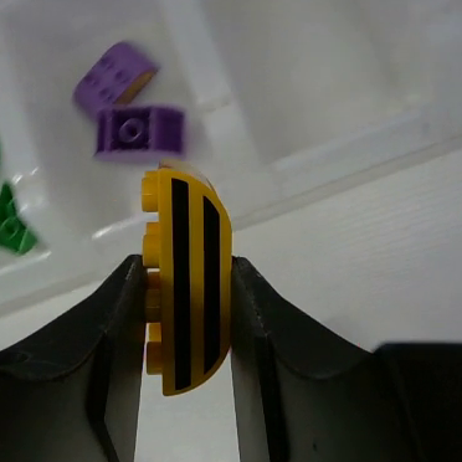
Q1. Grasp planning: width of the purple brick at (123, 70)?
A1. About 35mm.

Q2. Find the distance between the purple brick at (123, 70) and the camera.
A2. The depth is 338mm.

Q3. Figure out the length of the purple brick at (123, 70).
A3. Around 58mm long.

